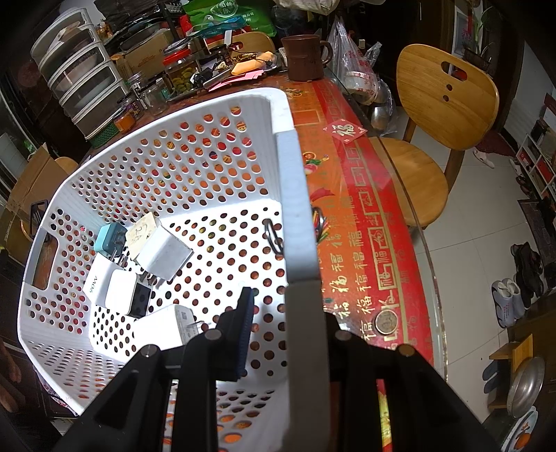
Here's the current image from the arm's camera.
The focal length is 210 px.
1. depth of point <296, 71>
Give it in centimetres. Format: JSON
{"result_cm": 39.0}
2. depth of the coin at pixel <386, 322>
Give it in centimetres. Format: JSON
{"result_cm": 16.3}
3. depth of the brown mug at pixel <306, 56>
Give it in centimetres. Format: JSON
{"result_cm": 35.0}
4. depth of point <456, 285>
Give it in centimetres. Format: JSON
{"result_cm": 78.4}
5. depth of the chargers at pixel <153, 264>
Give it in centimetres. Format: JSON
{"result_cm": 18.0}
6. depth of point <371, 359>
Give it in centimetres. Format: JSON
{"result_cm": 6.1}
